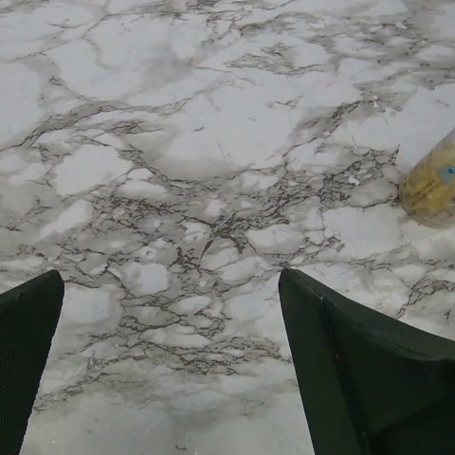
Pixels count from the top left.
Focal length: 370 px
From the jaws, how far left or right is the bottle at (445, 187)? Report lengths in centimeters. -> right: 17.4 centimeters
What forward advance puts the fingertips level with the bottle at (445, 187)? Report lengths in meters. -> 0.092 meters
